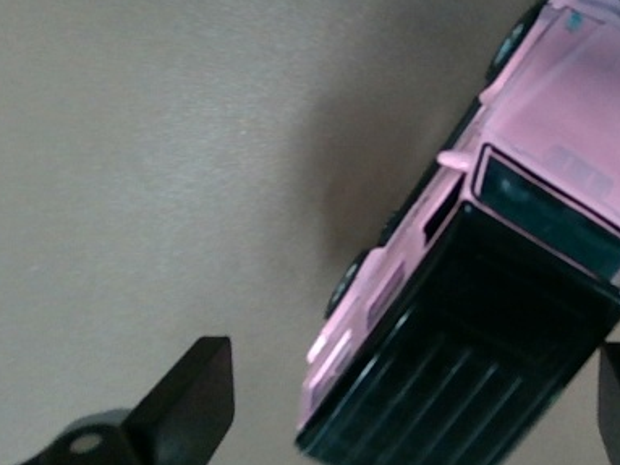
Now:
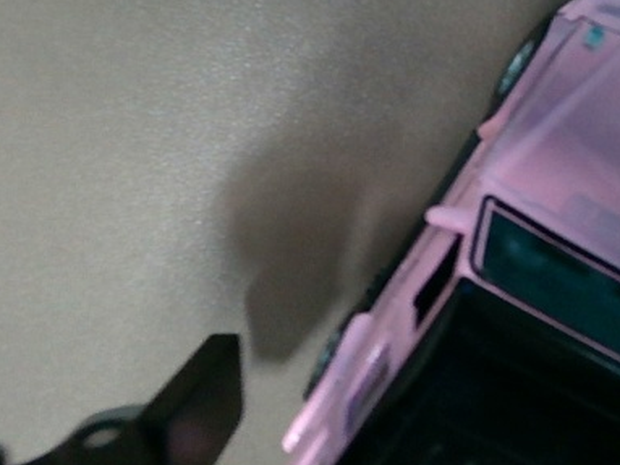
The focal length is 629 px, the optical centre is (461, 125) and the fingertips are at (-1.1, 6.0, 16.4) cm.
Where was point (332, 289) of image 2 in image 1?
[370, 207]
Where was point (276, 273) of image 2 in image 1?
[326, 195]
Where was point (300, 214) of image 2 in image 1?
[348, 146]
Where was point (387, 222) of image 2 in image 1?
[418, 153]
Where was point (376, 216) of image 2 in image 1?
[412, 148]
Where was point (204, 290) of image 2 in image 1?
[262, 208]
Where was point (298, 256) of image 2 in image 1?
[344, 180]
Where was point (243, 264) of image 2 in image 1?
[298, 189]
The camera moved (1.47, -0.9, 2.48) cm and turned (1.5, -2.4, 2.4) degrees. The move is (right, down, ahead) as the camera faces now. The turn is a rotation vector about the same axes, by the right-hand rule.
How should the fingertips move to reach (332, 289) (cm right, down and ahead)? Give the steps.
Match in image 1: (370, 207)
Lens distortion: small
Corrected for the turn = (370, 207) rotated by (-1.5, 2.4, -2.4) degrees = (400, 227)
Shift in x = 400 - 332 = 68 px
Pixels from centre = 400 - 461 = -61 px
Depth = (focal length * move right - pixels from centre * move ahead) / shift = (629 * 1.47 - (-61) * 2.48) / 68 = (924.63 - (-151.28)) / 68 = 1075.91 / 68 = 15.8 cm
Right of the camera = (x - centre x) * depth / focal length = (332 - 461) * 15.8 / 629 = -3.2 cm
Down from the camera = (y - centre y) * depth / focal length = (289 - 125) * 15.8 / 629 = 4.1 cm
Offset = (right, down, depth) - fingertips = (-3.2, 4.1, 15.8) - (-1.1, 6.0, 16.4) = (-2.1, -1.9, -0.6) cm
Is that point where the fingertips would close? no
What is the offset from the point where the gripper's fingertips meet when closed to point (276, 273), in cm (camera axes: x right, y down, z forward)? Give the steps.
Match in image 1: (326, 195)
Lens distortion: small
Corrected for the turn = (326, 195) rotated by (-1.5, 2.4, -2.4) degrees = (356, 216)
Shift in x = 356 - 276 = 80 px
Pixels from centre = 356 - 461 = -105 px
Depth = (focal length * move right - pixels from centre * move ahead) / shift = (629 * 1.47 - (-105) * 2.48) / 80 = (924.63 - (-260.4)) / 80 = 1185.03 / 80 = 14.8 cm
Right of the camera = (x - centre x) * depth / focal length = (276 - 461) * 14.8 / 629 = -4.4 cm
Down from the camera = (y - centre y) * depth / focal length = (273 - 125) * 14.8 / 629 = 3.5 cm
Offset = (right, down, depth) - fingertips = (-4.4, 3.5, 14.8) - (-1.1, 6.0, 16.4) = (-3.3, -2.5, -1.6) cm
Is that point where the fingertips would close? no
